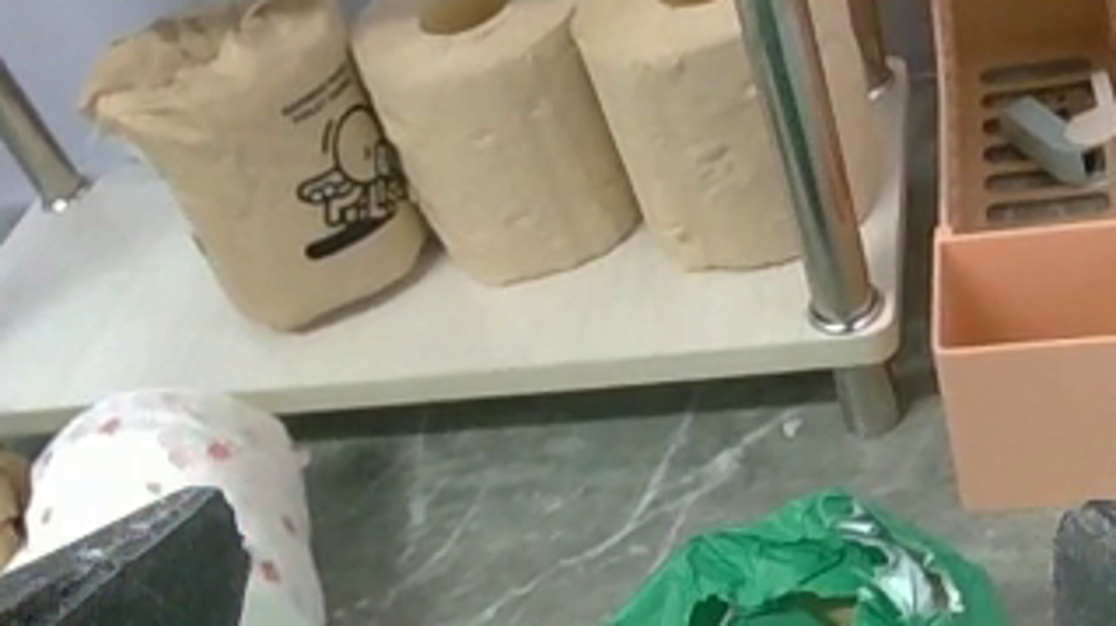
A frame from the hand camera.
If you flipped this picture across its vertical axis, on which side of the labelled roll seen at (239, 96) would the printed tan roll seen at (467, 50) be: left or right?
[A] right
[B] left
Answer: [B] left
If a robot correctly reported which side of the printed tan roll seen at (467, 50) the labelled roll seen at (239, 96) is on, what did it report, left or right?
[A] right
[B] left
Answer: [B] left
